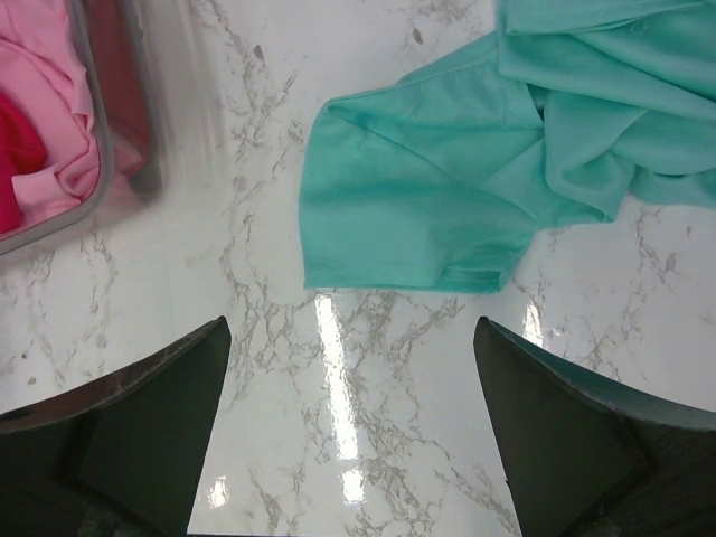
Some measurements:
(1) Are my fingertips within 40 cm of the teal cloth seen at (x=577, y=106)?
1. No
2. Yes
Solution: 2. Yes
